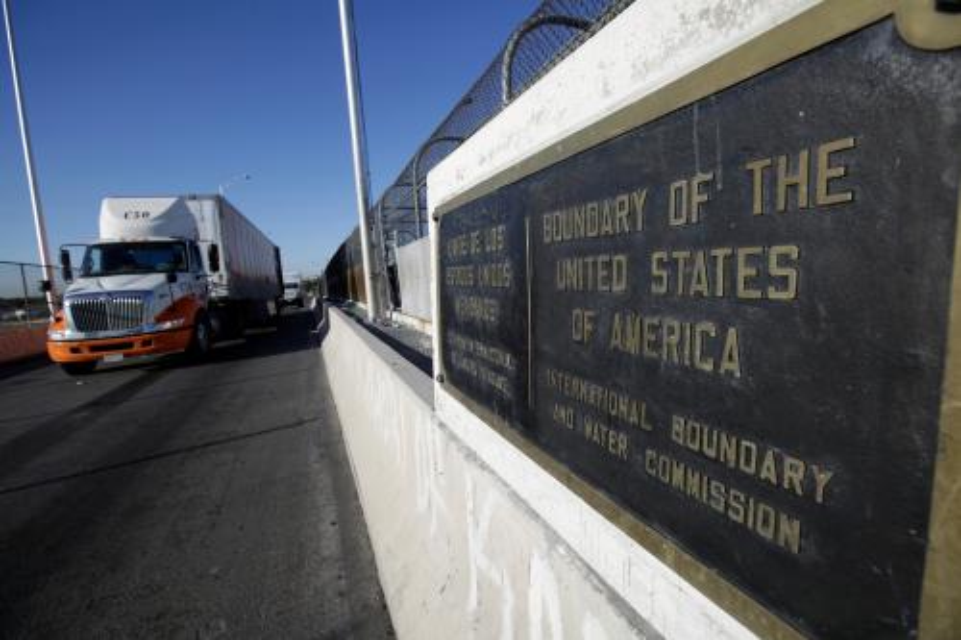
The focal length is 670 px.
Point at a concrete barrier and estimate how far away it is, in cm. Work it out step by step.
Position in the image: (452, 517)
Opposite edges: (321, 352), (556, 637)
Apparent size = sqrt((556 - 321)**2 + (637 - 352)**2) = 369 px
Real size ~ 194.8 cm
Depth = focal length * real size / apparent size = 670 * 194.8 / 369 = 353.7 cm
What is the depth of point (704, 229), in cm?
264.6
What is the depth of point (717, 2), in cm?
264.5
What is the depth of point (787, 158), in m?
2.526
